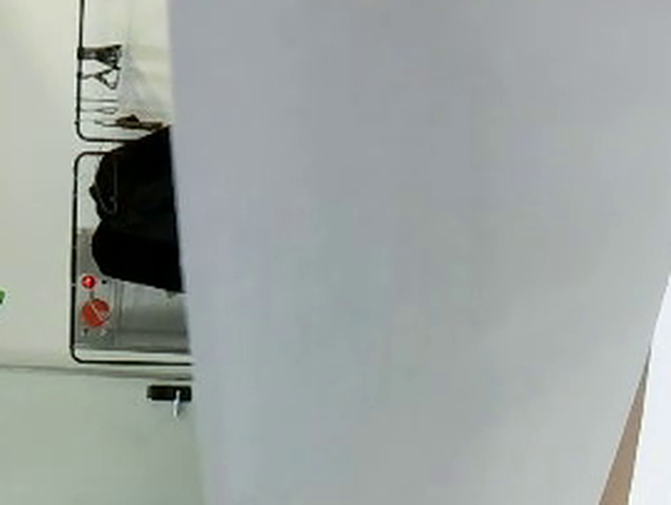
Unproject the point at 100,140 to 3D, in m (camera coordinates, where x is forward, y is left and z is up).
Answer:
(4.090, 1.093, 0.535)

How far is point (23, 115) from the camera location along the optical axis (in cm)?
402.2

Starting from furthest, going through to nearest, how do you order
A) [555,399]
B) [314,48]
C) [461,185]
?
[555,399] > [461,185] > [314,48]

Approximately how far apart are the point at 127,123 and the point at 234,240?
4.107m

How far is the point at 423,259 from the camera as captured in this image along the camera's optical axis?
13.5cm

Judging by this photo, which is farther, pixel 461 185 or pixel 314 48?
pixel 461 185

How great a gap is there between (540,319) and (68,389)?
4645 millimetres

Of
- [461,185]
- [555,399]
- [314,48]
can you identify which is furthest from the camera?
[555,399]

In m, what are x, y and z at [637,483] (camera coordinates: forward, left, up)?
(0.362, -0.132, -0.097)

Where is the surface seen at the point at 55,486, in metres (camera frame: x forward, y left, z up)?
(4.611, 1.517, -1.274)

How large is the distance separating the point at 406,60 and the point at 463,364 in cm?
5.4

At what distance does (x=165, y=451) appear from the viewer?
463.5 centimetres

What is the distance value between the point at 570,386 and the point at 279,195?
0.270ft

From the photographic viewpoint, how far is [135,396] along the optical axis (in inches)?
179.67

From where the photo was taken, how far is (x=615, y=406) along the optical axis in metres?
0.181

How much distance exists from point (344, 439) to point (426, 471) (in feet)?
0.076

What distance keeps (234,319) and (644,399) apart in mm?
291

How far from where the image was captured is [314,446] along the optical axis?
5.38 inches

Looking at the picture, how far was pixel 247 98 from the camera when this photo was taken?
11.0 cm

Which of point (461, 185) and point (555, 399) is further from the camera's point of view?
point (555, 399)

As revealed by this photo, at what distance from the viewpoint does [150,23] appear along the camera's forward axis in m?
3.985

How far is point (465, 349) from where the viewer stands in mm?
148
